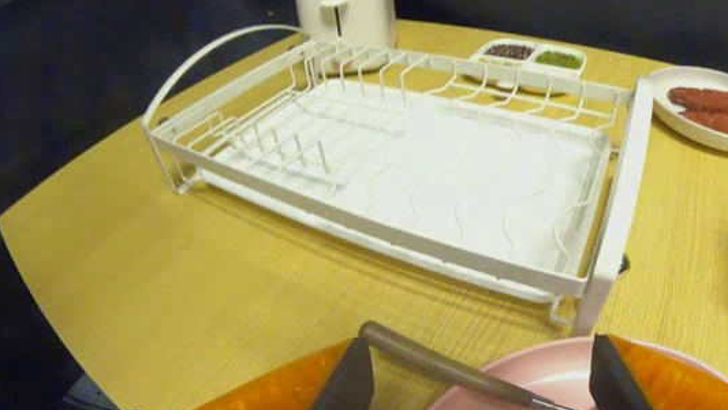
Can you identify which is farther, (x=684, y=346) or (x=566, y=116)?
(x=566, y=116)

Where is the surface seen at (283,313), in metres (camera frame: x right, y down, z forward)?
(-0.060, 0.086, 0.303)

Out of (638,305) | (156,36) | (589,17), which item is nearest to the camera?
(638,305)

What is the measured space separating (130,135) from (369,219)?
46.3 centimetres

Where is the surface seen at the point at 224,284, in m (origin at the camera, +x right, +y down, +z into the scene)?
(-0.111, 0.070, 0.332)

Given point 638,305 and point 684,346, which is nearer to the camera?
point 684,346

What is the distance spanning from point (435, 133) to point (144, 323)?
13.38 inches

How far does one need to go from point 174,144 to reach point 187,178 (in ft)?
0.262

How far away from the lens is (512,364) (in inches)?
8.42

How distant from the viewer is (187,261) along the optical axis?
1.170 feet

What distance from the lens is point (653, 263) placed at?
275mm

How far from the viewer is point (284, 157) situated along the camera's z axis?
1.454 ft

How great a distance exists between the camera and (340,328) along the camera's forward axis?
11.29 inches

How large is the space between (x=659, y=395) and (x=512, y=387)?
0.420 ft

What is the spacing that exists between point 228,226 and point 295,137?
0.141m

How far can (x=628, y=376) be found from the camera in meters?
0.101

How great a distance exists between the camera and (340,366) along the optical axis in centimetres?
13.3

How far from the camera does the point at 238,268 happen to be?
34.3cm

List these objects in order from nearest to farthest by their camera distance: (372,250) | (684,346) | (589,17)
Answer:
(684,346)
(372,250)
(589,17)

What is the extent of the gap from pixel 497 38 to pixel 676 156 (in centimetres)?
38.9

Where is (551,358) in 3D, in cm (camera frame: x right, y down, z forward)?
(9.6, 9.9, 21.6)

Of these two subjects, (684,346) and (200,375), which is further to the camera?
(200,375)

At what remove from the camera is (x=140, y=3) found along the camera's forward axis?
80.5 cm
